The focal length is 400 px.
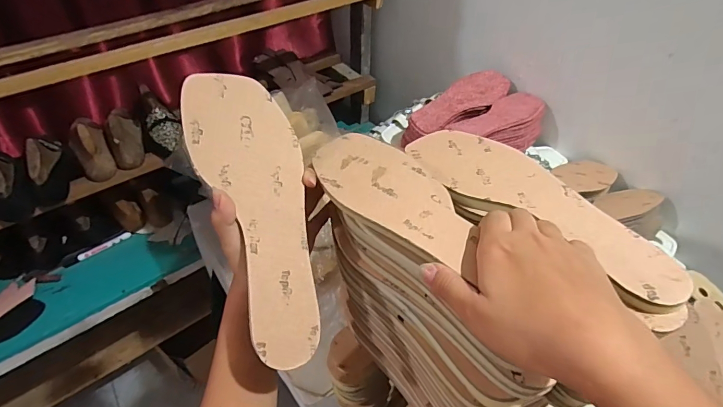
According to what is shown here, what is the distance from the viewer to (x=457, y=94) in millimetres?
853

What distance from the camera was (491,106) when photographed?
2.711ft

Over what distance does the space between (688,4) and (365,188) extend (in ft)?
2.147

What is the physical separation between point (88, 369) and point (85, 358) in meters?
0.036

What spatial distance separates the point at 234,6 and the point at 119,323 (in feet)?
3.238

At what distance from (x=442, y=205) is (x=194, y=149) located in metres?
0.197

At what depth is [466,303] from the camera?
9.10 inches

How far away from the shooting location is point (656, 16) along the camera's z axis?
66.2 centimetres

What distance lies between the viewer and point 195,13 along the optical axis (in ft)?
3.100

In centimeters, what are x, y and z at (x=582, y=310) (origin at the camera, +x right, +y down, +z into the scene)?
(10.7, 5.2, 19.3)

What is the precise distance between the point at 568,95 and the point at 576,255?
724mm

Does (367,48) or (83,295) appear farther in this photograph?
(367,48)

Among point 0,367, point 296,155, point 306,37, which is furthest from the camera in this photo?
point 306,37

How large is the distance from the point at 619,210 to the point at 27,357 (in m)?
1.181

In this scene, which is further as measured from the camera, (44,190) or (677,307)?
(44,190)

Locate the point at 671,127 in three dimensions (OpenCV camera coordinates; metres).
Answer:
(0.534, -0.131, 0.685)

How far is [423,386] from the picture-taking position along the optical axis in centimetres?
34.8

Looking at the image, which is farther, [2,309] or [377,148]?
[2,309]

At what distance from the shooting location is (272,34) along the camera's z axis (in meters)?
1.212

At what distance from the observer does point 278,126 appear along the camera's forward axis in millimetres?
341

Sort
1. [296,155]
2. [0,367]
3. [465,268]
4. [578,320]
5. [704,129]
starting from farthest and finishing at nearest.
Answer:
[0,367]
[704,129]
[296,155]
[465,268]
[578,320]

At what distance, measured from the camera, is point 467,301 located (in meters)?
0.231

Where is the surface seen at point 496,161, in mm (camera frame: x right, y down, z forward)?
(125, -39, 369)
